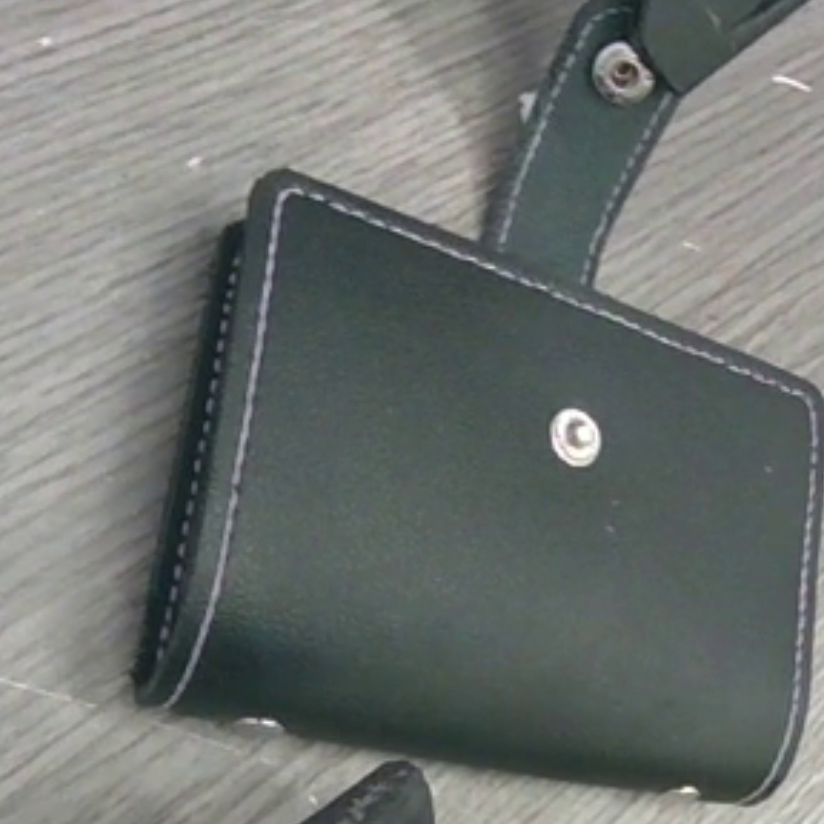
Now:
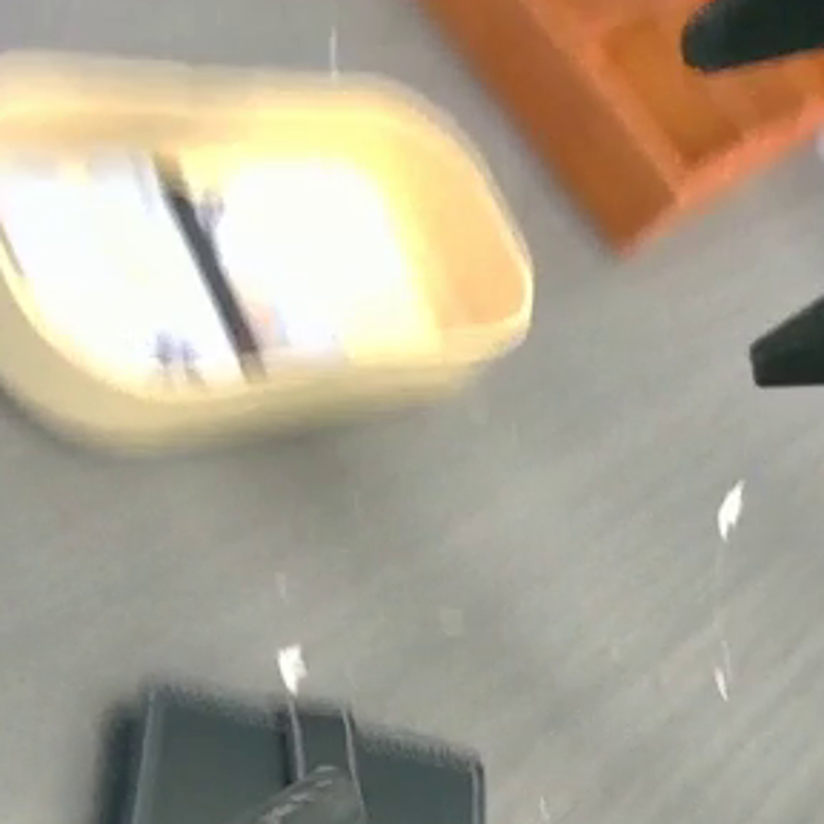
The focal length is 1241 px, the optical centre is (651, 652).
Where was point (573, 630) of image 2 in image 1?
out of view
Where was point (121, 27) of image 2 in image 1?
out of view
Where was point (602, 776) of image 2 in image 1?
out of view
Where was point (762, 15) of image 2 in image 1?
out of view
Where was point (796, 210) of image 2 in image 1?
out of view
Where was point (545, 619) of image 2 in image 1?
out of view
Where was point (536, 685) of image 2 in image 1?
out of view
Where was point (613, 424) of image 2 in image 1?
out of view
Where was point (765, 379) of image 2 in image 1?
out of view
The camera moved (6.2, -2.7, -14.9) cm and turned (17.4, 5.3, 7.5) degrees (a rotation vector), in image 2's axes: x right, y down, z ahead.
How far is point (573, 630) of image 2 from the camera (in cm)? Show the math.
Same point in image 1: out of view, so can't triangulate
Estimated depth ≈ 45.9 cm
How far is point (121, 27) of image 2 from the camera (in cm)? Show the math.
Same point in image 1: out of view, so can't triangulate
Estimated depth ≈ 43.2 cm
